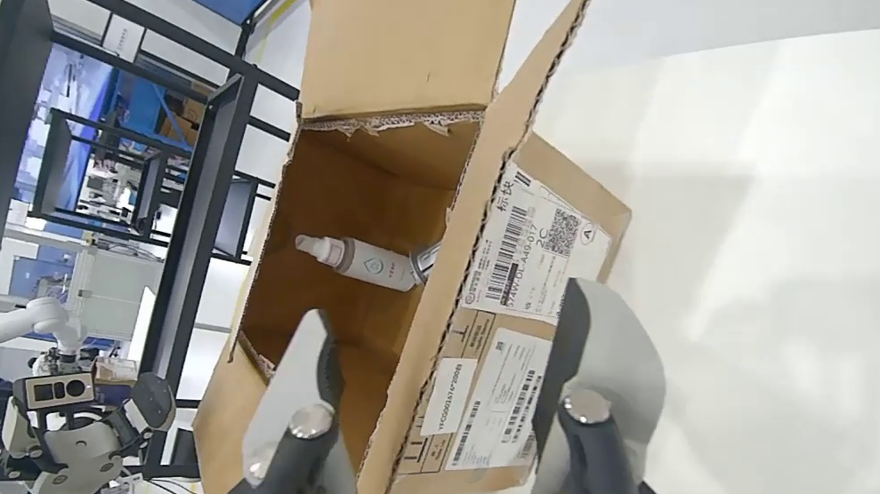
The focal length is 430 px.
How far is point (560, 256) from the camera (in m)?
0.278
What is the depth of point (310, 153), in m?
0.414
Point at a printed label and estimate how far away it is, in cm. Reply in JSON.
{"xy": [496, 437], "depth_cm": 29.9}
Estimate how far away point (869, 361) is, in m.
0.207
